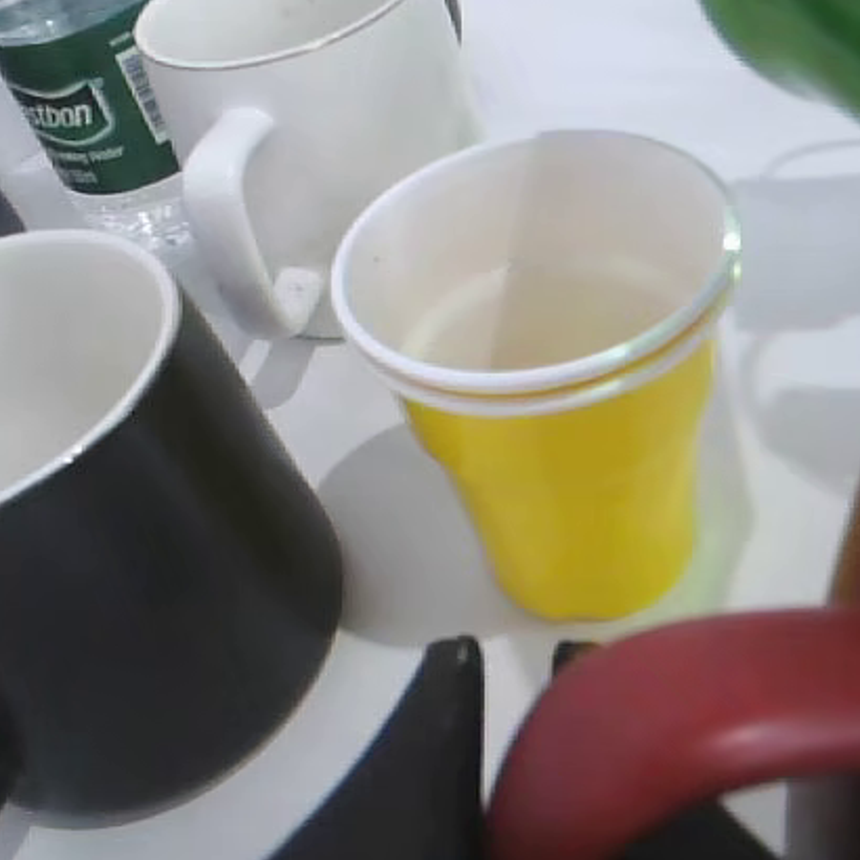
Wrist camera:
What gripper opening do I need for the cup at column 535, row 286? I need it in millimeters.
62
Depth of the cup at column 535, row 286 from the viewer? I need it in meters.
0.221
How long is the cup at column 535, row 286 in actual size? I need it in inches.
3.5
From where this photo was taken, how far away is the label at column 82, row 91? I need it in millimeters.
326
